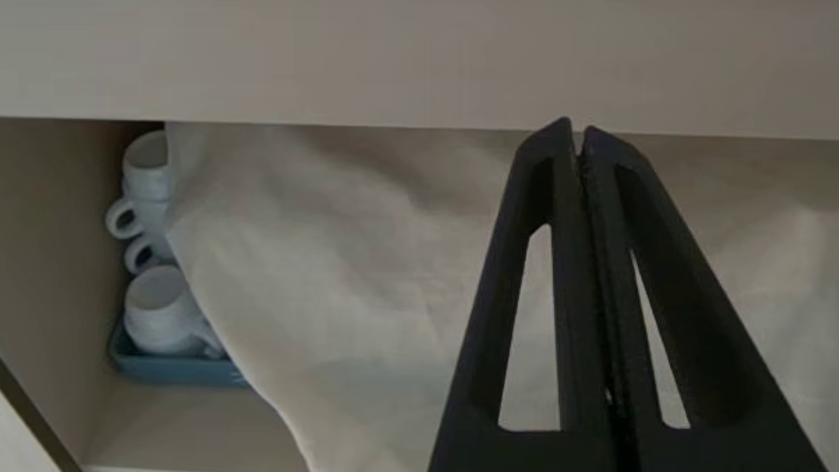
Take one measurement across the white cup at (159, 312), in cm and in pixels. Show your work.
Real size ≈ 7.7 cm
Edges: (139, 276), (183, 354)
Size in the image = sqrt((183 - 139)^2 + (354 - 276)^2) = 90 px
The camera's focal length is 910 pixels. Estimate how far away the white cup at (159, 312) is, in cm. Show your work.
Distance = focal length * real size / size in the image = 910 * 7.7 / 90 = 77.9 cm
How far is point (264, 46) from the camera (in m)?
0.43
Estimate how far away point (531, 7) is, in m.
0.40
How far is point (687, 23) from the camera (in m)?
0.40
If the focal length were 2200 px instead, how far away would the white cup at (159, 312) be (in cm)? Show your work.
Distance = focal length * real size / size in the image = 2200 * 7.7 / 90 = 188.2 cm
